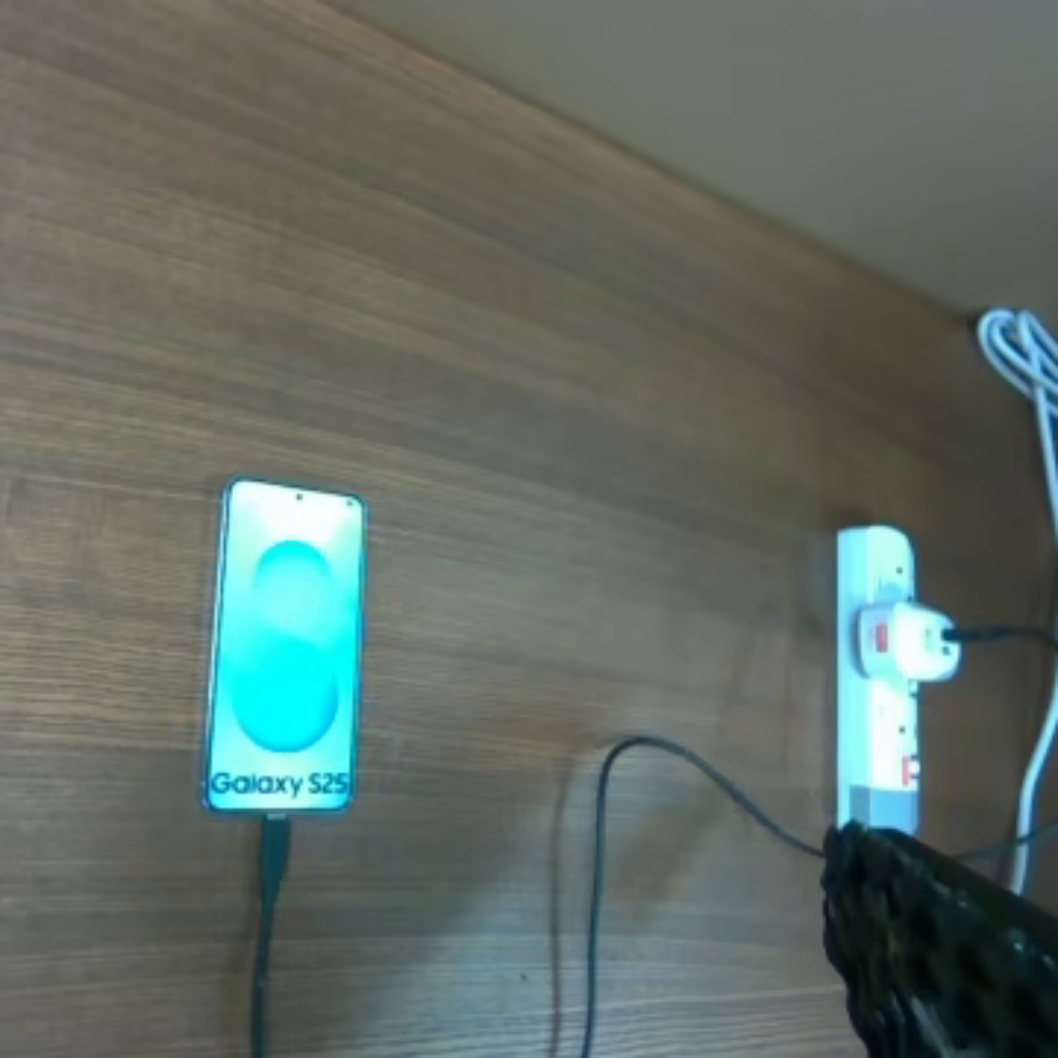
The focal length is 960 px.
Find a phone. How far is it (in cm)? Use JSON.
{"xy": [289, 583], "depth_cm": 43.5}
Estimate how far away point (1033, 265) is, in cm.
71.9
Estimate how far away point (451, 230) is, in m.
0.53
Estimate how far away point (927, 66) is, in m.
0.52
